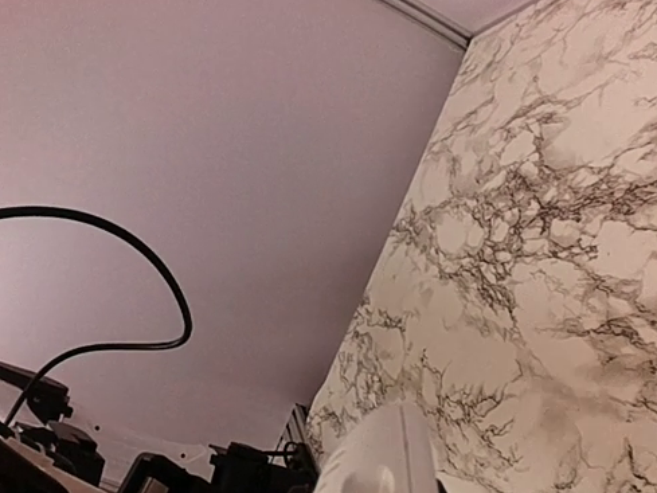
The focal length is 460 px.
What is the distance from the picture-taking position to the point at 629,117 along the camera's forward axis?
0.991ft

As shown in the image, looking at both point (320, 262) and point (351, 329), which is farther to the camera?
point (320, 262)

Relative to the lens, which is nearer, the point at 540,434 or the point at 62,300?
the point at 540,434

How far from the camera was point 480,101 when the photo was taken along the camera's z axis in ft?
1.919

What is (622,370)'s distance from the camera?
0.760 ft

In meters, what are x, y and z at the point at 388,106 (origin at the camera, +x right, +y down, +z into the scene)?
(0.103, -0.242, 0.773)

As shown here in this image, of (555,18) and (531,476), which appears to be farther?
(555,18)

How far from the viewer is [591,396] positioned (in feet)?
0.806

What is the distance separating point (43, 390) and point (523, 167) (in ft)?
1.843

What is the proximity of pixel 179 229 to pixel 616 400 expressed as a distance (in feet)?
2.132

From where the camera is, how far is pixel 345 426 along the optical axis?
56.8cm

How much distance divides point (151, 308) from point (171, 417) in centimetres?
19.7

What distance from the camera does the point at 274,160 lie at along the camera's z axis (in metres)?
0.741

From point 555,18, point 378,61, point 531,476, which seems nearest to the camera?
point 531,476

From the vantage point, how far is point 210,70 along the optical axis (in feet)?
2.315

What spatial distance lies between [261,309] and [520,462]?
1.774 feet

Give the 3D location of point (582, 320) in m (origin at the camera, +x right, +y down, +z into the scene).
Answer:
(0.174, 0.049, 0.282)

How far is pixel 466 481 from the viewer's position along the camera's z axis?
12.51 inches

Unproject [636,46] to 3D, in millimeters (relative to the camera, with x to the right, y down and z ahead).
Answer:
(264, -178, 315)

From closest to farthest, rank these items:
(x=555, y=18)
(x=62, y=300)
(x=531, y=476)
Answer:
1. (x=531, y=476)
2. (x=555, y=18)
3. (x=62, y=300)

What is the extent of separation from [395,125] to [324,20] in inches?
8.79

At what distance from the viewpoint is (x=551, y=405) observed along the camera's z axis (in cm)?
27.5

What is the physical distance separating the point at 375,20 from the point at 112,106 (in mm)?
472
